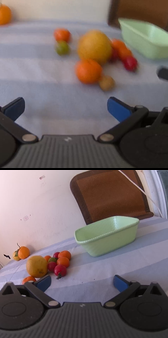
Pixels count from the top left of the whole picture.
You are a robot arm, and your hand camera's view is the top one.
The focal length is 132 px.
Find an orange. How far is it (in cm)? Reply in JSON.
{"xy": [88, 71], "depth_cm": 19.7}
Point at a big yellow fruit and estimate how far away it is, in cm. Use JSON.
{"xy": [94, 47], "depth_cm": 22.0}
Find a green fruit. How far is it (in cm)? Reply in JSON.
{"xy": [62, 47], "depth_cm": 26.3}
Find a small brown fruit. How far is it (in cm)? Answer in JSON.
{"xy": [106, 82], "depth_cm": 19.5}
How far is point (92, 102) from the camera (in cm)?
19.0
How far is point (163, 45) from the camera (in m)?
0.230
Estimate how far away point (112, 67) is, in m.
0.258
